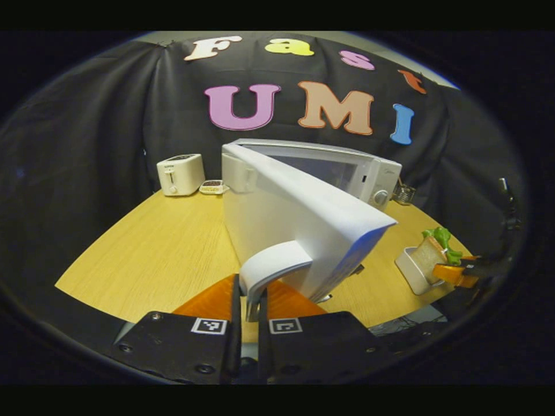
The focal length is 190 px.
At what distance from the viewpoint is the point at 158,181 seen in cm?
74.5

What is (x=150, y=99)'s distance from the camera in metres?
0.510

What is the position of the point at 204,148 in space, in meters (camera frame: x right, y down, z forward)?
(-0.302, -0.295, 0.708)

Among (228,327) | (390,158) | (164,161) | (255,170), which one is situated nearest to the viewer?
(228,327)

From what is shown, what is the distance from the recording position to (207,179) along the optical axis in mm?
789

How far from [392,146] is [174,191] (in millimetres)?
970

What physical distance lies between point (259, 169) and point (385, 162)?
0.354m

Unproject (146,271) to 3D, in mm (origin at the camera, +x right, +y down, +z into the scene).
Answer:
(-235, 135, 257)

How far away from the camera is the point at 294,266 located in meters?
0.107

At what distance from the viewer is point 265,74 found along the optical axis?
0.553m

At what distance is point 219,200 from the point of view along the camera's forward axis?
58.8cm

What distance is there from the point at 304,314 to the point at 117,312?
0.287 metres

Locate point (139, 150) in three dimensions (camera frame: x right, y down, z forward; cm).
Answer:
(-59.4, -29.9, 60.6)

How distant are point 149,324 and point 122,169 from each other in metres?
0.801

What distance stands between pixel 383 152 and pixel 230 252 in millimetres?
812

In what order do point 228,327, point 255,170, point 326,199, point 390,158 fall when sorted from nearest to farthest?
point 228,327, point 326,199, point 255,170, point 390,158

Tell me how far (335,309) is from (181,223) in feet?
1.352

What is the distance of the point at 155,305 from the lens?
19.6 cm

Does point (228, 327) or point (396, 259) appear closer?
point (228, 327)

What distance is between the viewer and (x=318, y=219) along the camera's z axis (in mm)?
104

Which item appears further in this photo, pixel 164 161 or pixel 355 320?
pixel 164 161

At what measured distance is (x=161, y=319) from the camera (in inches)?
2.32

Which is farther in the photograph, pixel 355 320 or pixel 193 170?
pixel 193 170
